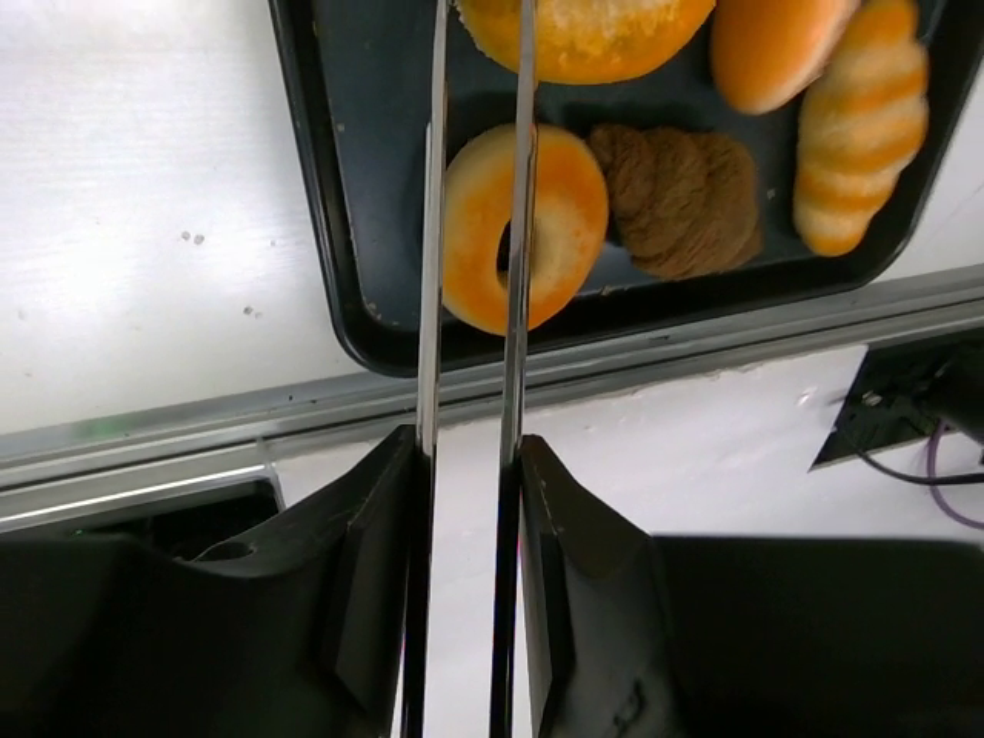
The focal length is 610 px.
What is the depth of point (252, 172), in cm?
24.8
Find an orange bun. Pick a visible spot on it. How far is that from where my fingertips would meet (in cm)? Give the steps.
Where the fingertips would meet: pixel (467, 442), depth ~ 14.9 cm
Orange bun: pixel (771, 45), depth ~ 24.7 cm
Ahead = object depth - fingertip depth = 24.7 - 14.9 = 9.8 cm
Right of the fingertips ~ 12.1 cm
Down from the fingertips ~ -15.3 cm
Straight-line distance = sqrt(ahead**2 + right**2 + down**2) = sqrt(9.8**2 + 12.1**2 + (-15.3)**2) = 21.8 cm
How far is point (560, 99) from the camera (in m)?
0.271
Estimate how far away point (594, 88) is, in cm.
27.2
